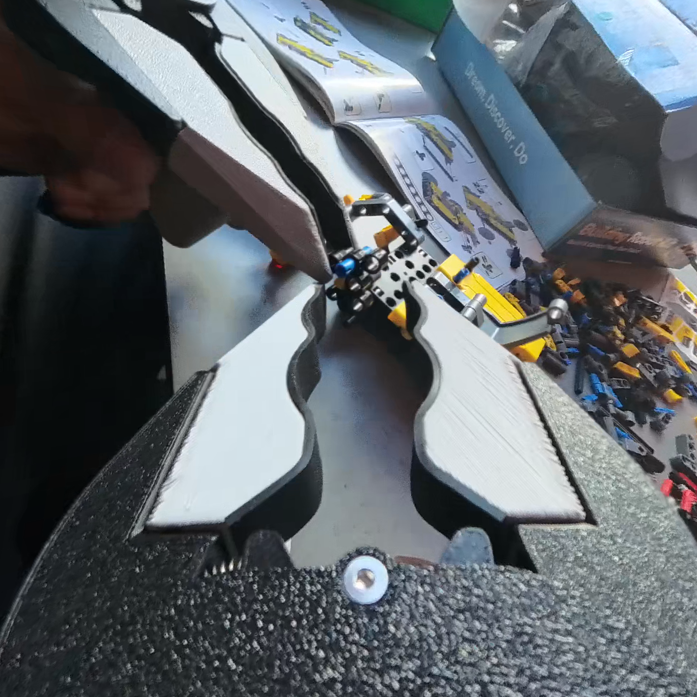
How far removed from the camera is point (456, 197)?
0.312 m

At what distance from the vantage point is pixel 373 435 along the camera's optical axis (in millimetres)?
185

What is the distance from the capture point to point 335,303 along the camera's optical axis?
215 millimetres

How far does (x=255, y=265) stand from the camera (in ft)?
0.680

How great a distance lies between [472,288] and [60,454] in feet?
0.751

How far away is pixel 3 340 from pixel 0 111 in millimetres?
114

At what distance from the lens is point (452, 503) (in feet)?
0.229

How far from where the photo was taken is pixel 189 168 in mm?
123

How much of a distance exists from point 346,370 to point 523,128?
300mm

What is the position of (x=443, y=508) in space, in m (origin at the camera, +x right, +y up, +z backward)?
(0.018, -0.029, -0.072)

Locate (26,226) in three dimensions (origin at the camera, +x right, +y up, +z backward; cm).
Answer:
(-18.4, 7.2, -23.6)

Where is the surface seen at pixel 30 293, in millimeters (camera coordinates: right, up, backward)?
(-172, 31, -225)

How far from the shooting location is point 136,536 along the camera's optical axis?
0.210 ft

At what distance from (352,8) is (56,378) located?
0.488 metres

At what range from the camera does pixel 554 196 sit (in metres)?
0.315

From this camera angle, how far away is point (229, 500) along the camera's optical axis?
0.068 metres

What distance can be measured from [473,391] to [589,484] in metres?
0.028

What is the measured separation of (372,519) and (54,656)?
5.02 inches
